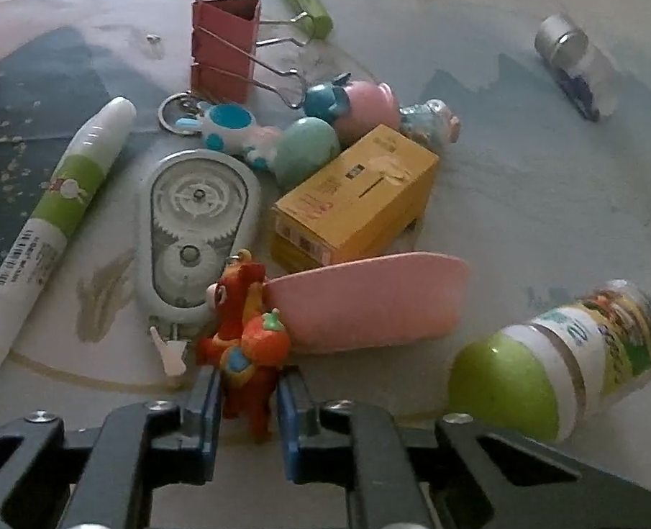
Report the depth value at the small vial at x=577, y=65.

Estimated at 32.5 cm.

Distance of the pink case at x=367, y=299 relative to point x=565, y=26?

28.2 cm

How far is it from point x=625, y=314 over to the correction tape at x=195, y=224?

The distance is about 16.5 cm.

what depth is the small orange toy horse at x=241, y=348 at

Somewhere near 15.6 cm.

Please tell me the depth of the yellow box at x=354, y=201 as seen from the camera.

Its depth is about 20.0 cm.

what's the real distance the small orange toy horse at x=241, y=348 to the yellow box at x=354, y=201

About 7.4 cm.

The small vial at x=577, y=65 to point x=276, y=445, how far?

About 31.1 cm apart.

